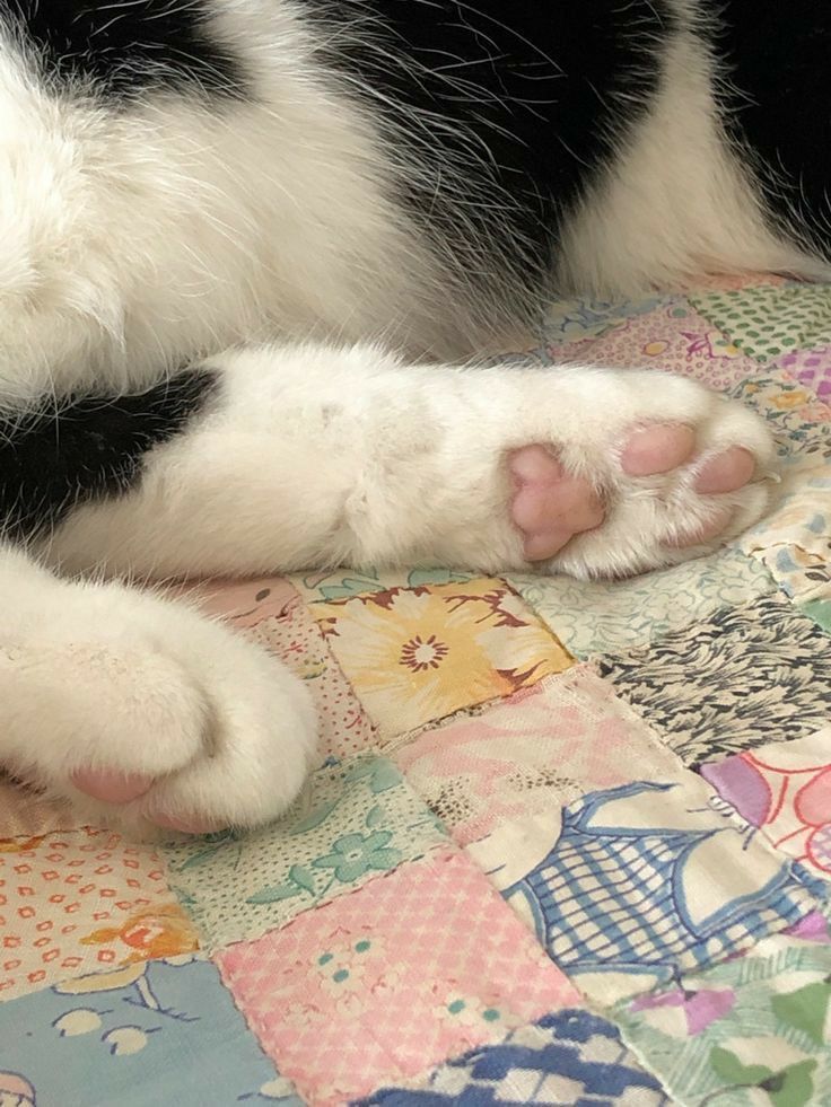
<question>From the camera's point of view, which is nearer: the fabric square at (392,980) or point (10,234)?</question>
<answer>In this photo, of the fabric square at (392,980) and point (10,234), the one closer to the camera is the fabric square at (392,980).</answer>
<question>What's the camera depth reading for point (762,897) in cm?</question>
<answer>The distance from the camera to point (762,897) is 30.3 centimeters.</answer>
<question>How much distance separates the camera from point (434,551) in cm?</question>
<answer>As far as I can tell, point (434,551) is 38.1 centimeters from the camera.</answer>
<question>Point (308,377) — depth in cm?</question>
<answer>From the lens, point (308,377) is about 38.6 centimeters away.</answer>
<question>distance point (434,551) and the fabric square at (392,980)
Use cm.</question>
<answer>The straight-line distance between point (434,551) and the fabric square at (392,980) is 10.8 centimeters.</answer>
